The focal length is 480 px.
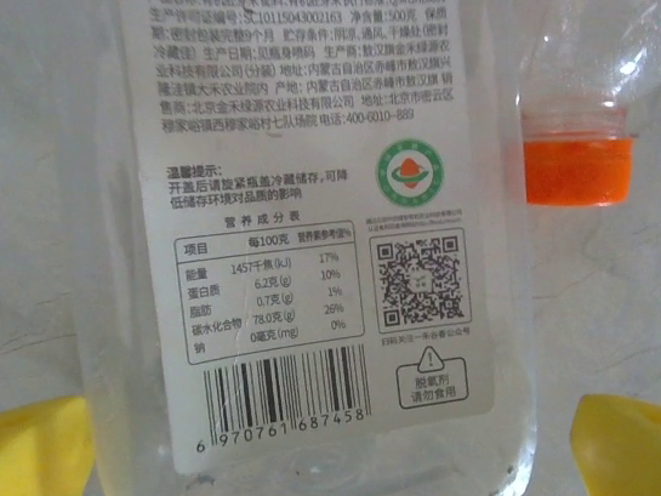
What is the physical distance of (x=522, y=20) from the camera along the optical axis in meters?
0.15

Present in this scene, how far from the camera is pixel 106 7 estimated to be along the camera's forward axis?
0.247 ft

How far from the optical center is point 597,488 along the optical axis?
0.09 m

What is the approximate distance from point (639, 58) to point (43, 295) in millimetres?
159

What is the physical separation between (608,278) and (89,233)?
162 mm

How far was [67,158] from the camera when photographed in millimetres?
120

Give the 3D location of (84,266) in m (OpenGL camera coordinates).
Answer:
(-0.064, -0.005, -0.123)

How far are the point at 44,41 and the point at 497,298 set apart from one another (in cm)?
14.6

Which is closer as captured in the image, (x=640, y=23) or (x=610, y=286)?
(x=640, y=23)

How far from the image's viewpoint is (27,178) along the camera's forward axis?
0.12m

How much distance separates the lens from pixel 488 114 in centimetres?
14.6

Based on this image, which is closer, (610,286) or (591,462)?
(591,462)

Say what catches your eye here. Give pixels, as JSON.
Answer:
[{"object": "clear square bottle", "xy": [312, 228]}]

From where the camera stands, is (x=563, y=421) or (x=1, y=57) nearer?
(x=1, y=57)

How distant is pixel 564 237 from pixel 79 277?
0.480 feet

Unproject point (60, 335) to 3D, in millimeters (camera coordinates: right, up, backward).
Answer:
(-70, -23, -122)

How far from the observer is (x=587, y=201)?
12.5cm

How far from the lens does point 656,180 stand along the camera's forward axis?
0.16 meters
